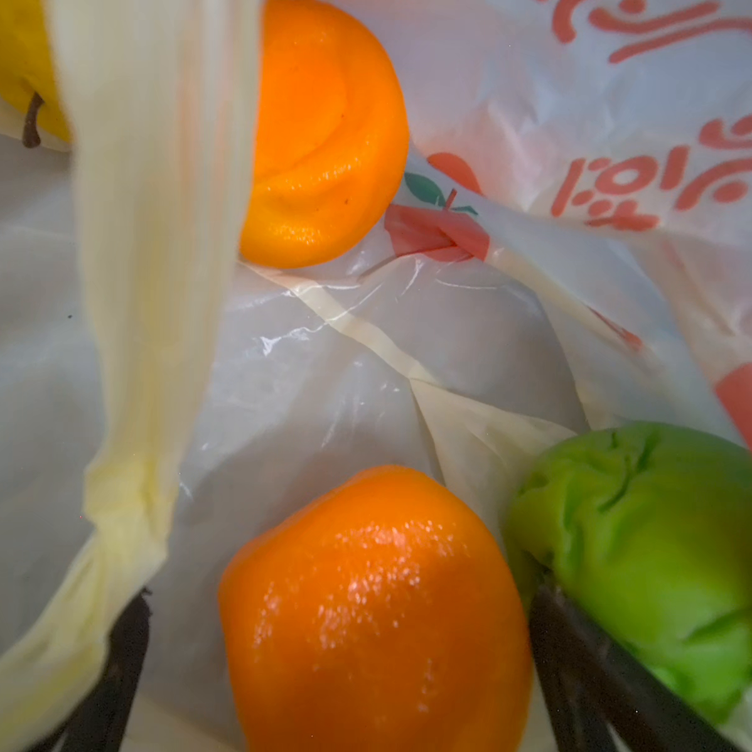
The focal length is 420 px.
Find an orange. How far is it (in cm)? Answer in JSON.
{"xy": [372, 606], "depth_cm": 8.9}
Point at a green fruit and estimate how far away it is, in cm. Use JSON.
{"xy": [666, 548], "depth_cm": 8.8}
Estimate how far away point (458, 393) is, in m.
0.152
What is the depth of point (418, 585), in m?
0.091
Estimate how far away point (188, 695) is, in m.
0.123
